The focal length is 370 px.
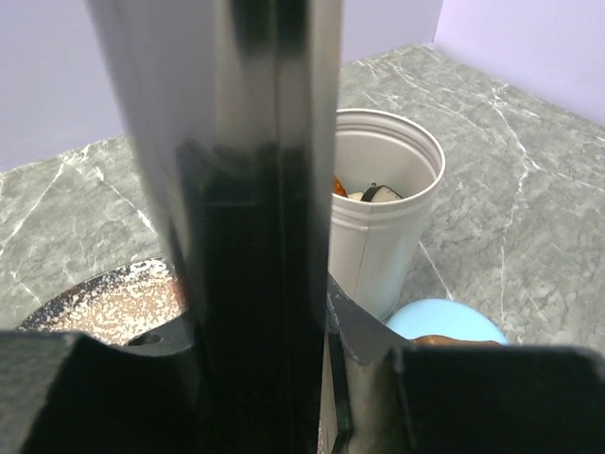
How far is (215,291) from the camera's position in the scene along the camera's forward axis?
0.224 ft

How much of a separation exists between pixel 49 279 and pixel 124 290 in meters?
0.086

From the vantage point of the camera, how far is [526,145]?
52.0 centimetres

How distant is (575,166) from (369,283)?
401 mm

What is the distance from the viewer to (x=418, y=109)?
580 millimetres

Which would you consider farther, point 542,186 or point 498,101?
point 498,101

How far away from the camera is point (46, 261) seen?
1.207ft

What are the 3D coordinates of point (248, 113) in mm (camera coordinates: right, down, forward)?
(-8, -17, 55)

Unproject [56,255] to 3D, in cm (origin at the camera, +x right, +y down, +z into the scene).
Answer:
(-24.9, 2.7, 37.3)

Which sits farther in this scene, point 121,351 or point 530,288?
point 530,288

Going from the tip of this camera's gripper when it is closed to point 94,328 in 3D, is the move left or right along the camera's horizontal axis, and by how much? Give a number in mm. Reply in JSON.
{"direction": "left", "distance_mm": 169}

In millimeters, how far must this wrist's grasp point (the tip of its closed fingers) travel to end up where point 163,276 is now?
229

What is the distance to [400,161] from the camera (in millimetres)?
292

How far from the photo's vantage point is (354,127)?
29.0 cm

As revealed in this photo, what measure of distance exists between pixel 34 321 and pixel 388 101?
1.784ft

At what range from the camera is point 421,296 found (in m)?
0.347

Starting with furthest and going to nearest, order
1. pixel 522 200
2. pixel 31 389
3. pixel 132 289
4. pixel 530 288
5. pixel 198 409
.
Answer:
pixel 522 200
pixel 530 288
pixel 132 289
pixel 198 409
pixel 31 389

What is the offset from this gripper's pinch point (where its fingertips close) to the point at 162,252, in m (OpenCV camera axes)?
(-0.137, 0.006, 0.230)

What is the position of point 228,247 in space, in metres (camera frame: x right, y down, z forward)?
(-0.013, 0.003, 0.064)

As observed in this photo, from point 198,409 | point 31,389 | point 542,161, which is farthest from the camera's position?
point 542,161

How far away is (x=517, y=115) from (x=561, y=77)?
0.455ft

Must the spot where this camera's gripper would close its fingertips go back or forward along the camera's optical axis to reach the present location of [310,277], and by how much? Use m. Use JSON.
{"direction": "back", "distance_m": 0.076}

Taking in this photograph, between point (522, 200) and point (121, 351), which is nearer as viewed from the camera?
point (121, 351)

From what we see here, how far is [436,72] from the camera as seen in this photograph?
673mm

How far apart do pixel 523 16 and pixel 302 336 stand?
0.777m

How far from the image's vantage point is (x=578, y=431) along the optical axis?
2.9 centimetres

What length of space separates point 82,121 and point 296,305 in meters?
0.529
